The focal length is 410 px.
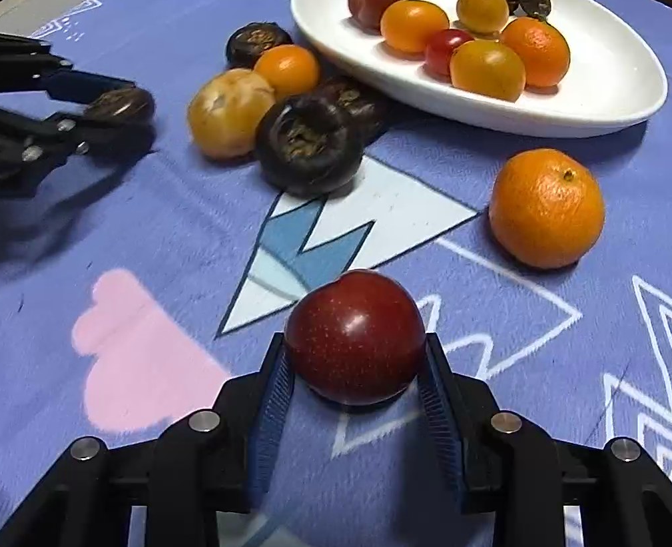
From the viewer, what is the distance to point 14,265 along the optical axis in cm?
15.1

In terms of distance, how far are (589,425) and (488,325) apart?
5.2cm

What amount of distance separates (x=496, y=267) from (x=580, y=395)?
5.8 centimetres

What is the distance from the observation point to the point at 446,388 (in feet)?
0.30

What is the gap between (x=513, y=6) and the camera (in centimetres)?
24.7

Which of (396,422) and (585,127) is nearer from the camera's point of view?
(396,422)

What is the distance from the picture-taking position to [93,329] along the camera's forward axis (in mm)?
136

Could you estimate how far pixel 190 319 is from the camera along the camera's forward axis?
0.457 ft

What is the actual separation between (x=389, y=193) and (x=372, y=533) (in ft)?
0.42

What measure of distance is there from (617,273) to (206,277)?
16.7 centimetres

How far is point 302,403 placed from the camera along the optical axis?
0.12m

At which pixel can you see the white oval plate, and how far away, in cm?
(608, 81), 20.6 cm

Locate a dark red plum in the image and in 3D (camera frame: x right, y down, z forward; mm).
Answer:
[357,336], at (5, 16, 102)

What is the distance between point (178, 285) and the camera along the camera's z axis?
147 millimetres

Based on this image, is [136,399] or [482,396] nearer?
[482,396]

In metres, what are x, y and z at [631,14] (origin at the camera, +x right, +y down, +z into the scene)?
(0.345, -0.297, 0.314)

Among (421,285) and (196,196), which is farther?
(196,196)

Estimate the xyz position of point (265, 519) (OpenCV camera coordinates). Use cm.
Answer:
(-2.1, 7.2, 10.3)

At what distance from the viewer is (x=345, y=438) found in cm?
11.8
